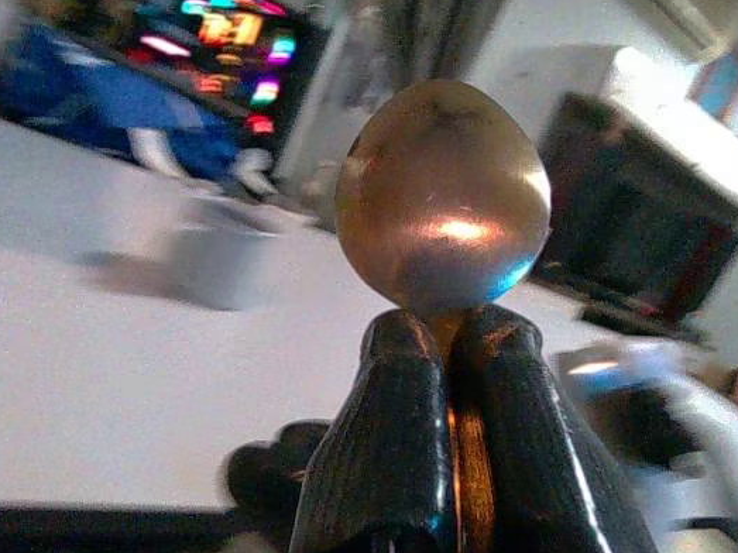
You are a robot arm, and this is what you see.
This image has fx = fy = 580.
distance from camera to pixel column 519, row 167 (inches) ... 4.2
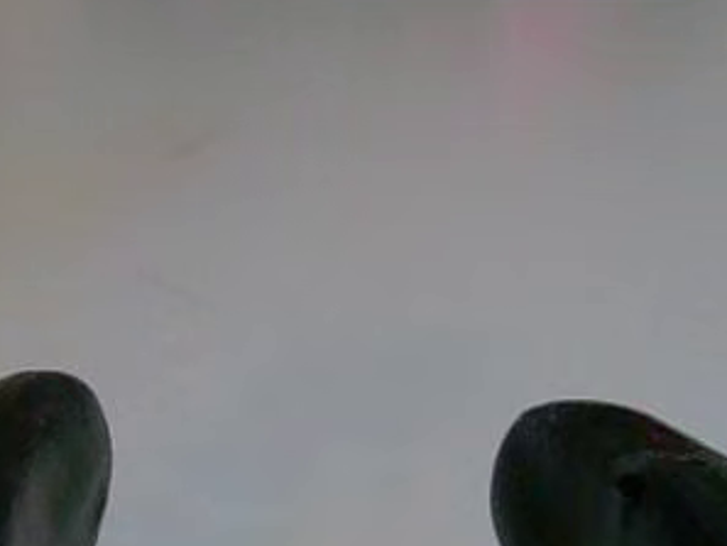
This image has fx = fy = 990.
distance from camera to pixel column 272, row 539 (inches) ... 8.1
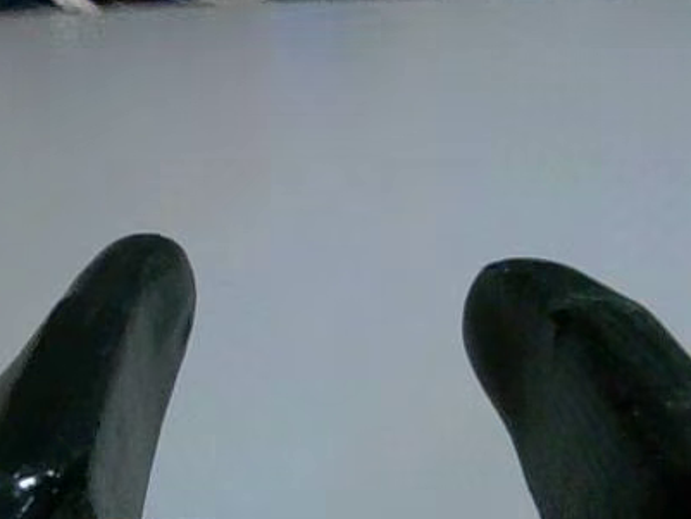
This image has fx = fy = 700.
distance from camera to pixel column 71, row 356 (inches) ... 2.6
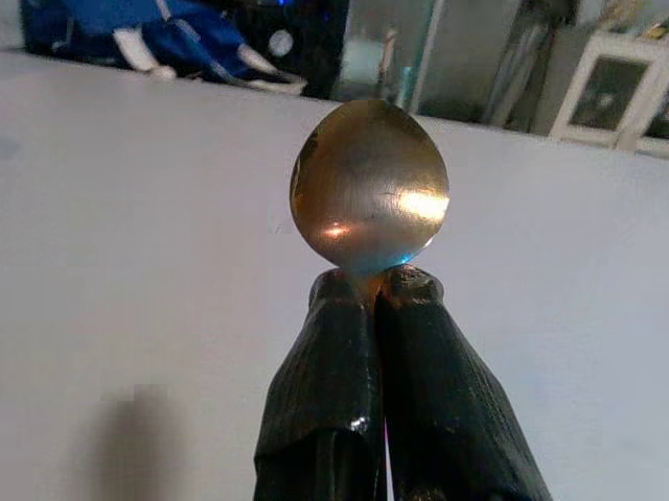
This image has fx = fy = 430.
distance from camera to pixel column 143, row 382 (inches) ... 7.1
